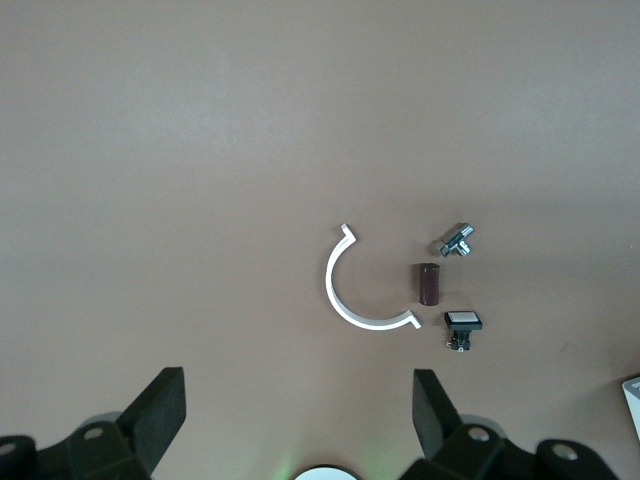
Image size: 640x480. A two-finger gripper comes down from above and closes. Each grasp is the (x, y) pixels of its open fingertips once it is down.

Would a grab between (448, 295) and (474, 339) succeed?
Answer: No

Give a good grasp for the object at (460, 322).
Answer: [[439, 315], [475, 341]]

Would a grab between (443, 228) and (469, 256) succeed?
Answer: Yes

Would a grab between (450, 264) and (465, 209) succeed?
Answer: Yes

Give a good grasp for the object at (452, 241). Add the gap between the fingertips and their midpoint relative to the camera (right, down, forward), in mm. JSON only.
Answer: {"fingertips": [[445, 228], [468, 255]], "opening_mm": 57, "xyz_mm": [204, -3, 590]}

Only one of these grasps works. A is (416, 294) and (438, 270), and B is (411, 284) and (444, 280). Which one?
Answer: B

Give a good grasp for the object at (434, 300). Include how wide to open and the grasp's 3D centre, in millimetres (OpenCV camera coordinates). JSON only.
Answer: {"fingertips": [[412, 282], [443, 282]], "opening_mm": 47, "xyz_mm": [163, 60, 605]}

